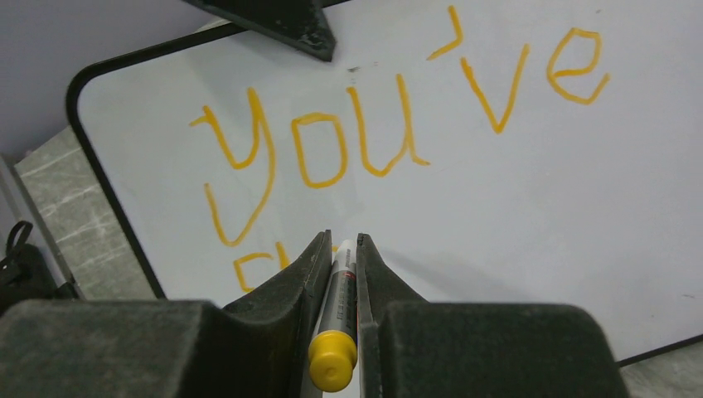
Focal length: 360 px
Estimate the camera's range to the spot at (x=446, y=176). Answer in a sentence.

In camera coordinates, the spot at (x=446, y=176) has a depth of 21.6 cm.

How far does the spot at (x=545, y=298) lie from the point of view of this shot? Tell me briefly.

The camera depth at the spot at (x=545, y=298) is 24.3 cm.

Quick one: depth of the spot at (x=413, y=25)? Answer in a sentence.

Seen from the camera, the spot at (x=413, y=25) lies at a depth of 19.6 cm.

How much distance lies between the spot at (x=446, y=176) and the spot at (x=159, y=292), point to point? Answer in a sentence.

The segment joining the spot at (x=446, y=176) and the spot at (x=159, y=292) has a length of 19.0 cm.

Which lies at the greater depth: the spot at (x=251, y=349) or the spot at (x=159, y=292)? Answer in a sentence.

For the spot at (x=251, y=349) versus the spot at (x=159, y=292), the deeper object is the spot at (x=159, y=292).

